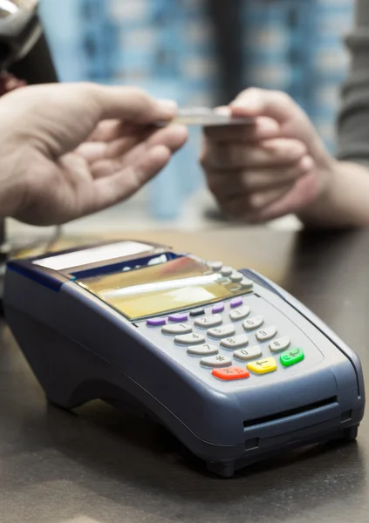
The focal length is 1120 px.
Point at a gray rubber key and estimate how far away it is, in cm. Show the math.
Position in the image: (202, 349)
Edges: (187, 350), (217, 349)
Span in the image = sqrt((217 - 187)**2 + (350 - 349)**2) = 30 px
Actual span ~ 1.3 cm
Distance from the camera = focal length * actual span / span in the image = 1120 * 1.3 / 30 = 48.5 cm
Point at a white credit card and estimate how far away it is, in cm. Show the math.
Position in the image: (205, 118)
Edges: (157, 122), (253, 119)
Span in the image = sqrt((253 - 157)**2 + (122 - 119)**2) = 96 px
Actual span ~ 6.4 cm
Distance from the camera = focal length * actual span / span in the image = 1120 * 6.4 / 96 = 74.7 cm
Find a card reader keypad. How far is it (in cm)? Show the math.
Position in the image: (231, 340)
Edges: (147, 321), (303, 357)
Span in the image = sqrt((303 - 147)**2 + (357 - 321)**2) = 160 px
Actual span ~ 6.8 cm
Distance from the camera = focal length * actual span / span in the image = 1120 * 6.8 / 160 = 47.6 cm
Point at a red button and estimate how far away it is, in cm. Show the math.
Position in the image: (231, 373)
Edges: (212, 373), (249, 373)
Span in the image = 249 - 212 = 37 px
Actual span ~ 1.5 cm
Distance from the camera = focal length * actual span / span in the image = 1120 * 1.5 / 37 = 45.4 cm
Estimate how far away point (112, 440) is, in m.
0.482
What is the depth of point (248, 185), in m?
0.871
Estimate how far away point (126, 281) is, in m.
0.508
